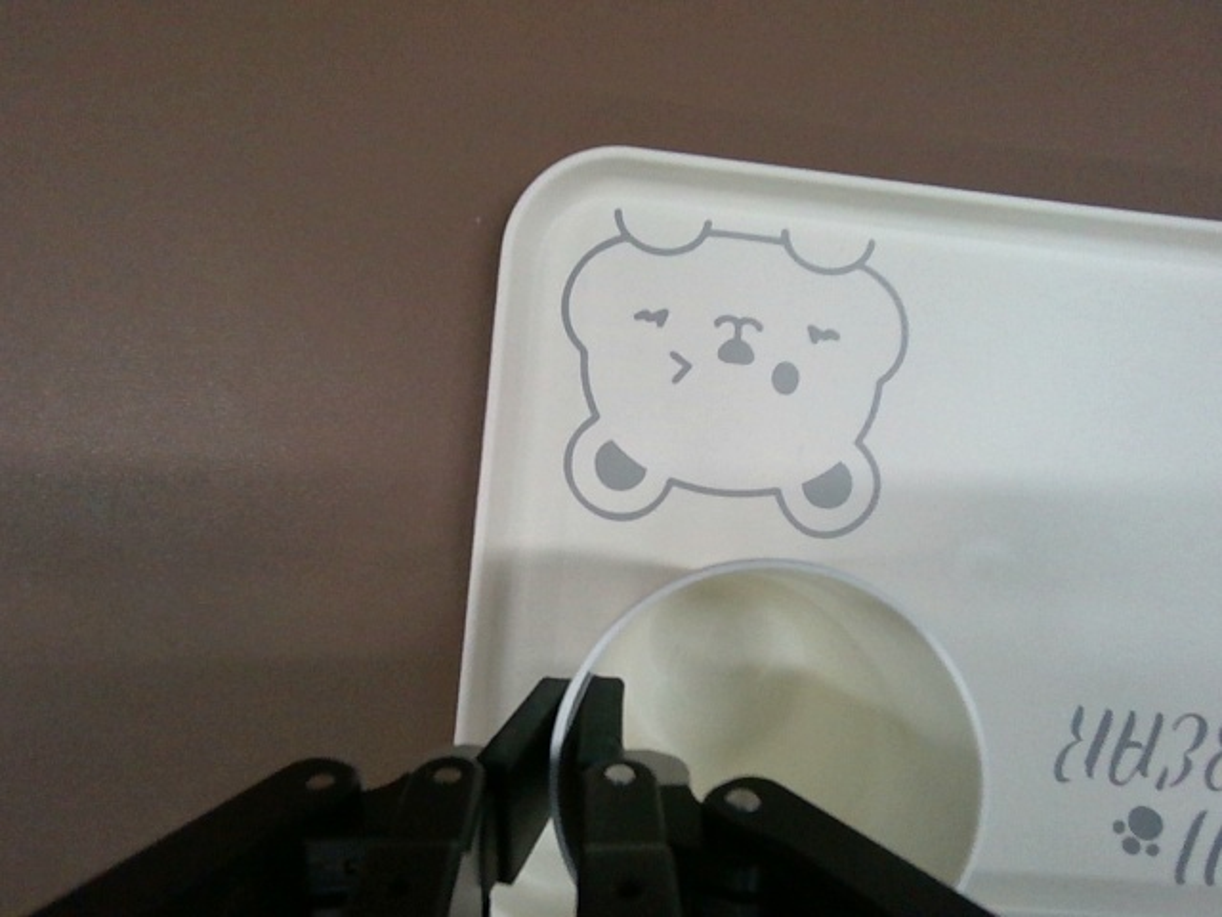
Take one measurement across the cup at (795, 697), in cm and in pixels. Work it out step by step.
Physical span ≈ 9.6 cm
Edges: (613, 635), (980, 760)
Apparent span = √((980 − 613)² + (760 − 635)²) = 388 px
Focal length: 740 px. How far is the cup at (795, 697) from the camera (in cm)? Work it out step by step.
Depth = focal length × physical span / apparent span = 740 × 9.6 / 388 = 18.3 cm
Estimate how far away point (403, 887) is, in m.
0.09
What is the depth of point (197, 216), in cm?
21.2
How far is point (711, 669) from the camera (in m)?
0.21
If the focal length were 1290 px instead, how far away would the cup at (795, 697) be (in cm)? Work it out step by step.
Depth = focal length × physical span / apparent span = 1290 × 9.6 / 388 = 31.9 cm
